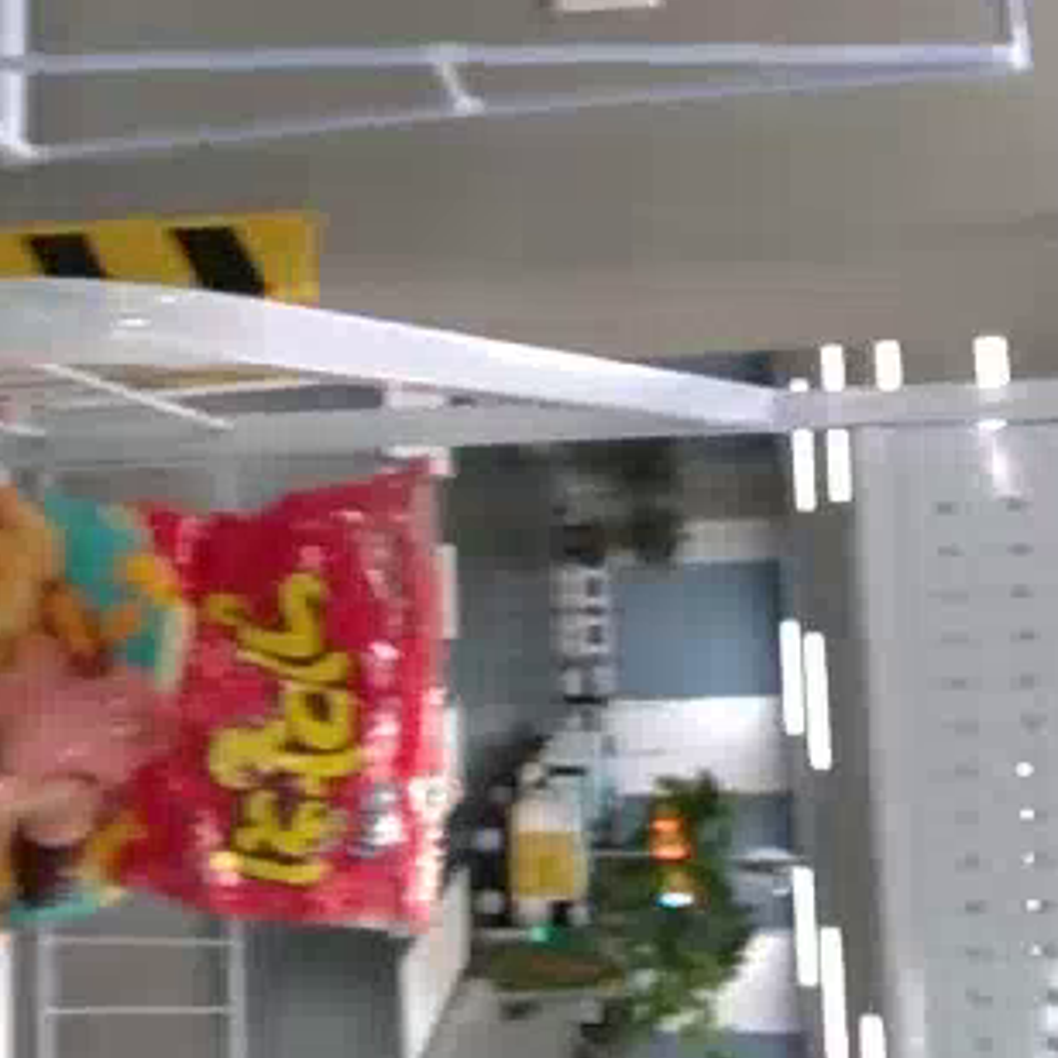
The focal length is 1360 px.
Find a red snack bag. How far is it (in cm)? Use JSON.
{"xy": [290, 805], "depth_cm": 45.7}
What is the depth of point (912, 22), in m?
1.546
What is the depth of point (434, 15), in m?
1.630
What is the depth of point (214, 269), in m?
1.627
